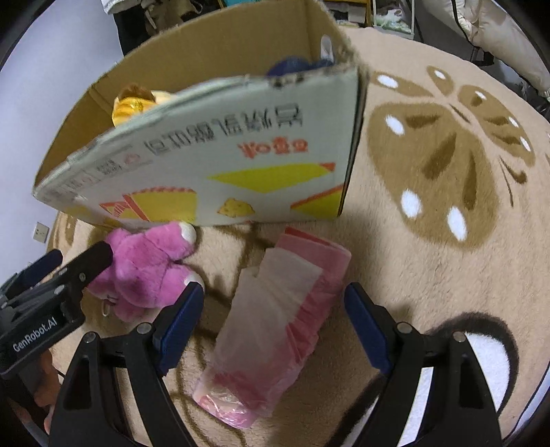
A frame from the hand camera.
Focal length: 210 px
Could you estimate how far the spot at x=302, y=180 is from the camera, in cm? 9.4 cm
How far does the camera sit from the spot at x=101, y=281, in cm? 11.8 cm
At which pixel can you see the beige patterned rug, and how far away, in cm? x=429, y=206, 13.1 cm
